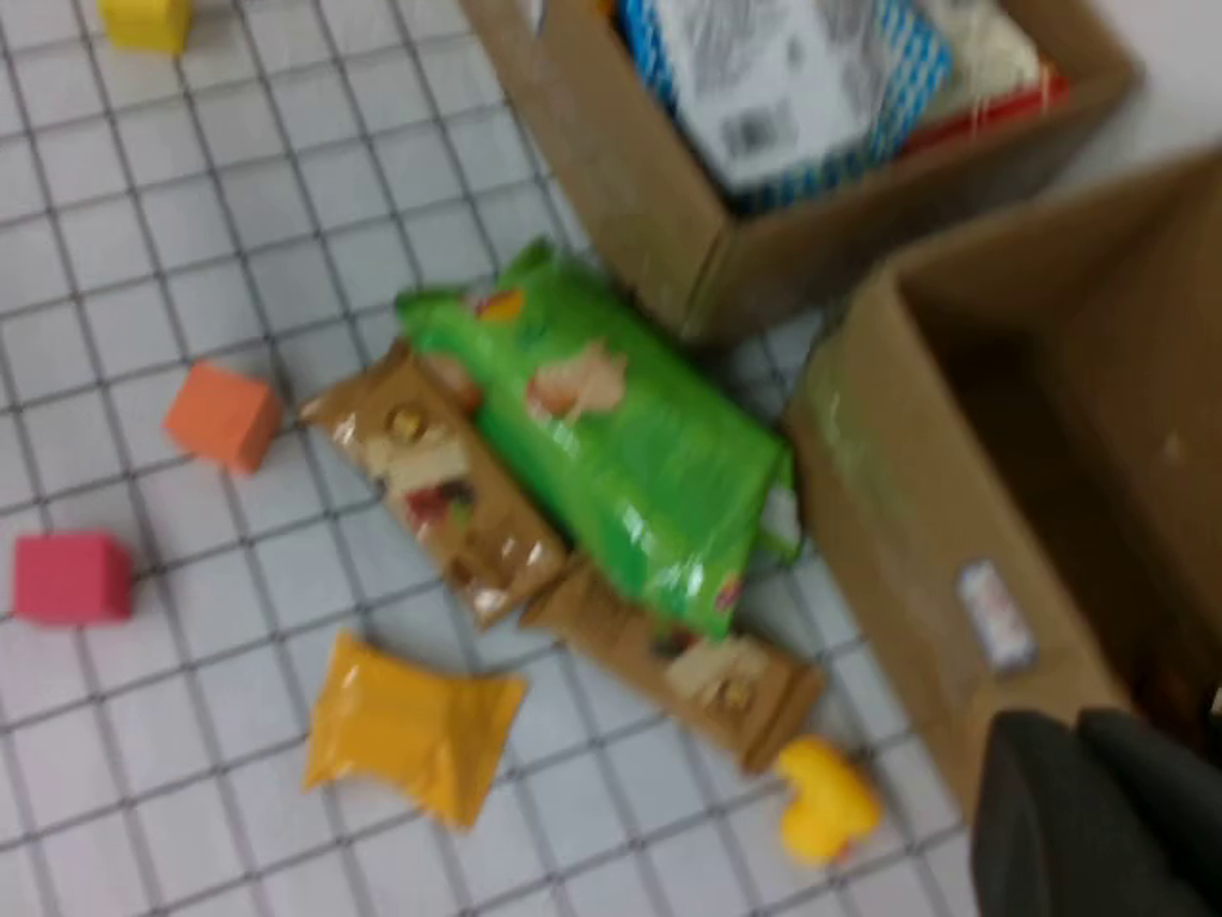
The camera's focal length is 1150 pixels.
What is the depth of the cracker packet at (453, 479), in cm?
53.8
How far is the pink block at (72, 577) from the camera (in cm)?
48.6
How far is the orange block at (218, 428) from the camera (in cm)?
51.8
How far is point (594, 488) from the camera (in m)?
0.50
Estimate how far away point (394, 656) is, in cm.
52.7
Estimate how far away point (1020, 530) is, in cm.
41.5
